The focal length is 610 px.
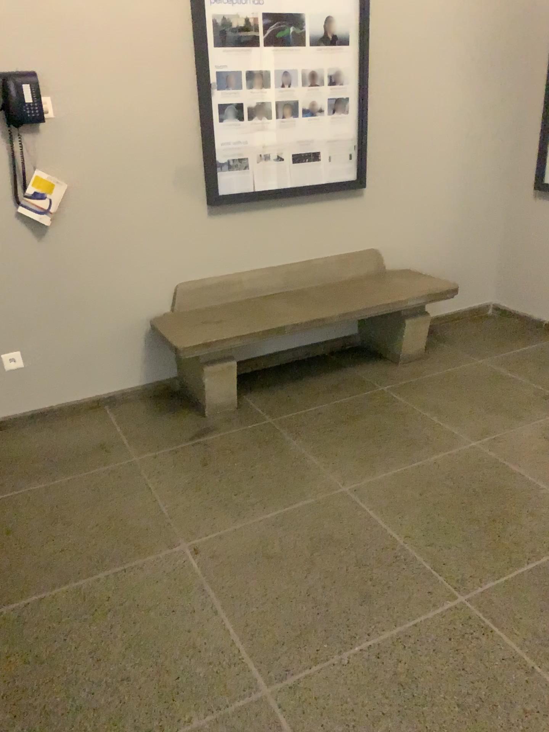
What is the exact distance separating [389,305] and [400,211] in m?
0.79

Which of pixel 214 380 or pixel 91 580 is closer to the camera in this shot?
pixel 91 580

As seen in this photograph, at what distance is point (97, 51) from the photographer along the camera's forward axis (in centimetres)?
274

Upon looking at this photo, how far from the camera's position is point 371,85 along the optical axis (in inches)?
134

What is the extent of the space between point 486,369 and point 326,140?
1574mm

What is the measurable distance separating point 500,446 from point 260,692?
158 cm

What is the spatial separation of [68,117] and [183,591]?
2116 millimetres

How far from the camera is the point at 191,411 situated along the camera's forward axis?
3.19 m

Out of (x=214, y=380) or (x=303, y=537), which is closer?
(x=303, y=537)

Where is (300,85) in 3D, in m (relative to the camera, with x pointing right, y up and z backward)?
(0.14, 1.43, -3.21)

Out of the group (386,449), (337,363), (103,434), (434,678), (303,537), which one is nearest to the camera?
(434,678)

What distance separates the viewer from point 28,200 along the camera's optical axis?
2.77 metres

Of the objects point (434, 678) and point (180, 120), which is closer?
point (434, 678)

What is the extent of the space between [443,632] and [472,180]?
298cm

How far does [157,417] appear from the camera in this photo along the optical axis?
3.15 metres

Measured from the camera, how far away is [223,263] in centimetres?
337

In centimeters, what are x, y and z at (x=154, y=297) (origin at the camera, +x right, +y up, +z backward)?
(-64, 32, -326)

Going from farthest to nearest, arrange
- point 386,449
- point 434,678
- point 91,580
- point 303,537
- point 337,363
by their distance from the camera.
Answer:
point 337,363
point 386,449
point 303,537
point 91,580
point 434,678

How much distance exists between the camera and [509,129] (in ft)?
12.8

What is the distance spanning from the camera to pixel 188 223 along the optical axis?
3.20 m

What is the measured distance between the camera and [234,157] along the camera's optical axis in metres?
3.19

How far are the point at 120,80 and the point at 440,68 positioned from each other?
1884mm

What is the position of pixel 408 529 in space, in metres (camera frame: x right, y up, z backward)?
(0.50, -0.63, -2.23)
